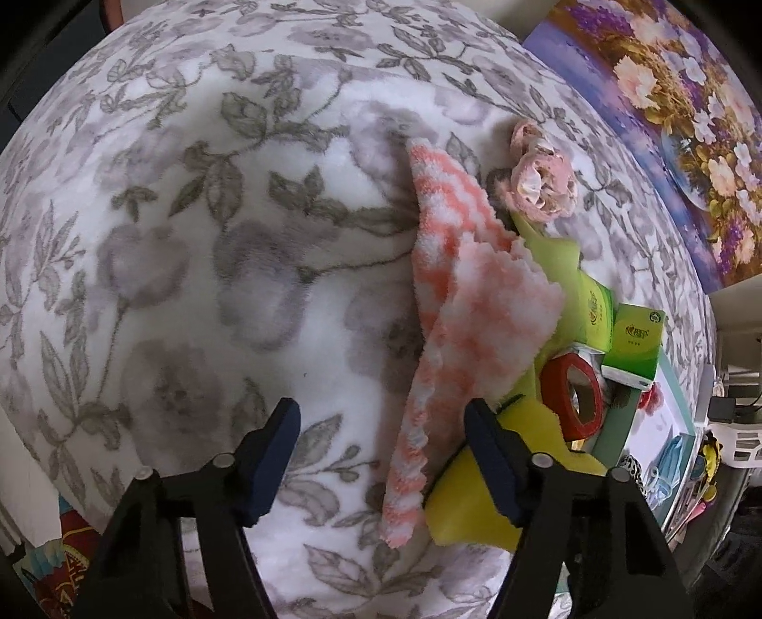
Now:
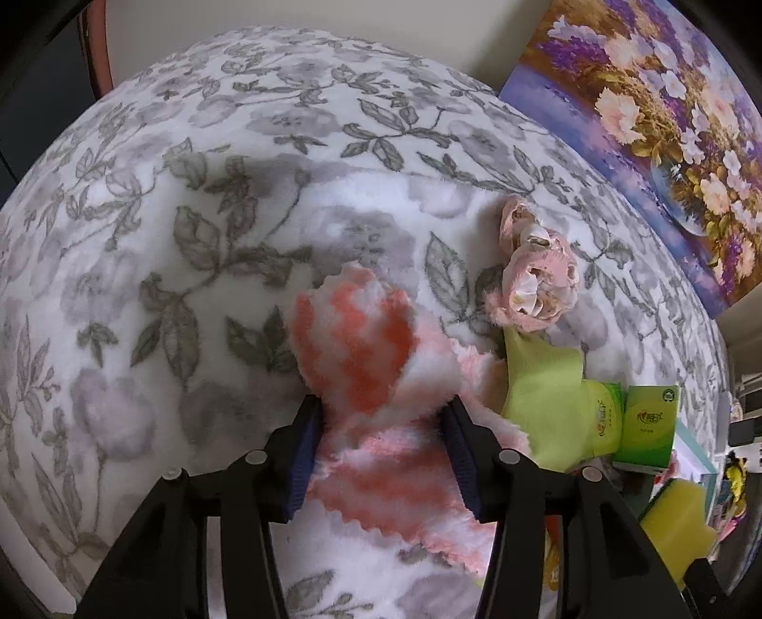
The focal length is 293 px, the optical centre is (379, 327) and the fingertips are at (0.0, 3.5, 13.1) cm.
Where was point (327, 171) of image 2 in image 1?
[367, 73]
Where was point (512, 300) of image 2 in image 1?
[519, 190]
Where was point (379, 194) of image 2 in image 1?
[409, 96]
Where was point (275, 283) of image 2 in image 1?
[316, 149]
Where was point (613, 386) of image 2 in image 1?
[605, 289]
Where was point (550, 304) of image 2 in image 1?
[551, 204]
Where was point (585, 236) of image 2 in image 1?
[588, 167]
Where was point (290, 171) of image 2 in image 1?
[333, 70]
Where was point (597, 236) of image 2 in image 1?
[599, 172]
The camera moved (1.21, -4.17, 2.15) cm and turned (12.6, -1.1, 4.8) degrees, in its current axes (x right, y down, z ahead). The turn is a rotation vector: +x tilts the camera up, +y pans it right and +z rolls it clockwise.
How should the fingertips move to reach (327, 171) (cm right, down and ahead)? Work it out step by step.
Same point in image 1: (367, 73)
Lens distortion: too large to triangulate
Depth ≈ 15.1 cm
Right of the camera ≈ -3.0 cm
Down from the camera ≈ -9.0 cm
Offset = (right, down, depth) - fingertips = (-3.0, -9.0, 15.1) - (0.0, 3.5, 13.1) = (-3.0, -12.5, 2.0) cm
Would closing now pinch that exact spot? no
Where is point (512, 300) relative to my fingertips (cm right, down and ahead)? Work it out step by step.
Same point in image 1: (519, 190)
Lens distortion: too large to triangulate
Depth ≈ 13.7 cm
Right of the camera ≈ 6.7 cm
Down from the camera ≈ -1.3 cm
Offset = (right, down, depth) - fingertips = (6.7, -1.3, 13.7) - (0.0, 3.5, 13.1) = (6.7, -4.8, 0.6) cm
Would closing now pinch that exact spot? no
